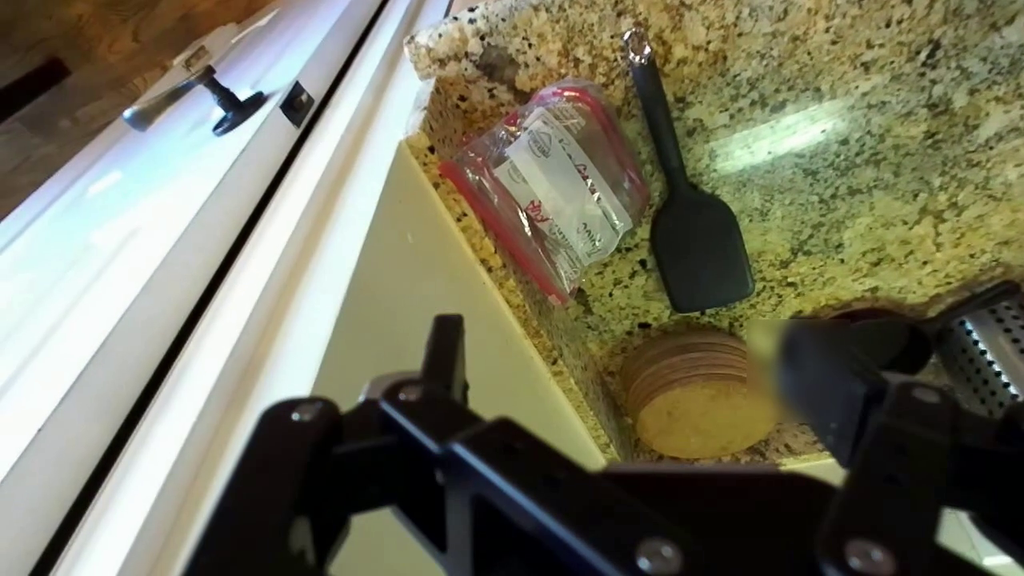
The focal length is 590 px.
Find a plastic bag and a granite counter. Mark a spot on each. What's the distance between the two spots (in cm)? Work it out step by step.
Plastic bag: at (560, 183), depth ~ 52.9 cm
Granite counter: at (881, 177), depth ~ 59.5 cm
Gap in the image plane ~ 33.0 cm
Depth gap = 59.5 - 52.9 = 6.6 cm
Distance = sqrt(gap in the image plane**2 + depth gap**2) = sqrt(33.0**2 + 6.6**2) = 33.7 cm
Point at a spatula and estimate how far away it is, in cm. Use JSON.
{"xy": [700, 248], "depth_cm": 64.8}
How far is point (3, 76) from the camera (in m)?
1.620
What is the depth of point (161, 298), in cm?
38.2
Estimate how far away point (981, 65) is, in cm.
51.6
